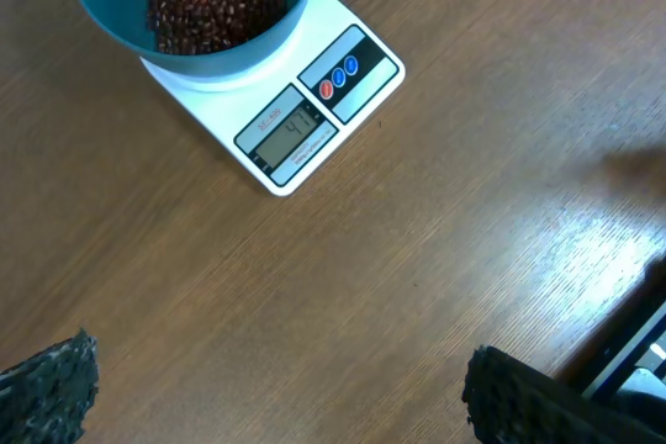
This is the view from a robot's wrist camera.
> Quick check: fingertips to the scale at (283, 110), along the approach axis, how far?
10.2 inches
